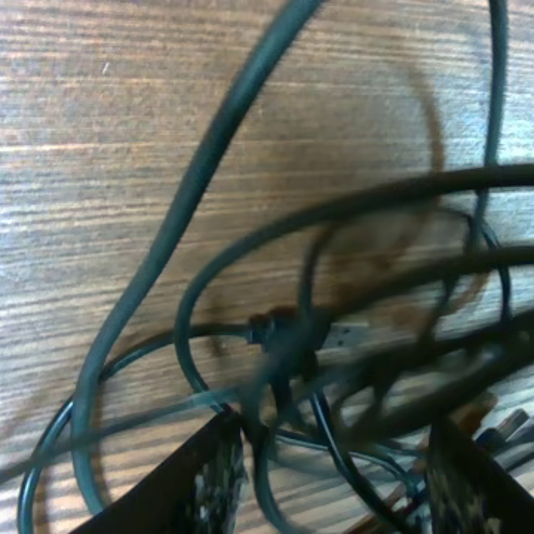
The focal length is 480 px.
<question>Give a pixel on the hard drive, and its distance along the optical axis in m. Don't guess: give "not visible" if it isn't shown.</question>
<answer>not visible</answer>
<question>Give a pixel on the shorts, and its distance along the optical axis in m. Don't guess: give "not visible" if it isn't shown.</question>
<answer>not visible</answer>
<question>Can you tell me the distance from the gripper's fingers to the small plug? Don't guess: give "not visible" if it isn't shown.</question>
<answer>roughly 0.054 meters</answer>
